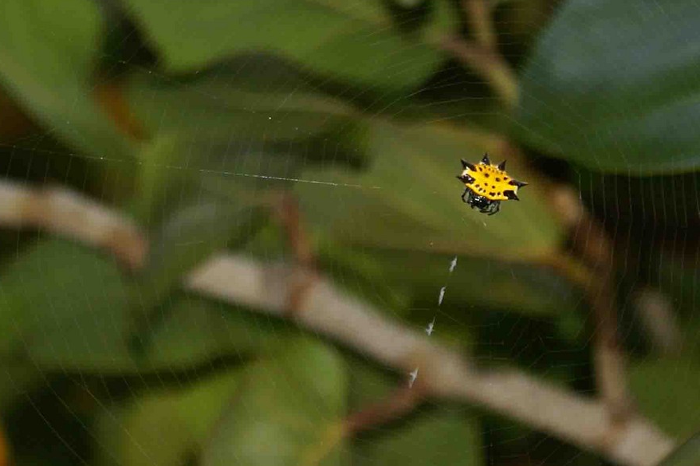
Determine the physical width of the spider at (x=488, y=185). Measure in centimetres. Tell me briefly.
The spider at (x=488, y=185) has a width of 1.0cm.

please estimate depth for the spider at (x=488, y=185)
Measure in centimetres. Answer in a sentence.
The distance from the camera to the spider at (x=488, y=185) comes out to 23.2cm.

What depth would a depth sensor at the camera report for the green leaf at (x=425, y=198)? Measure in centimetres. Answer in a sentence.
The distance between the lens and the green leaf at (x=425, y=198) is 23.1cm.

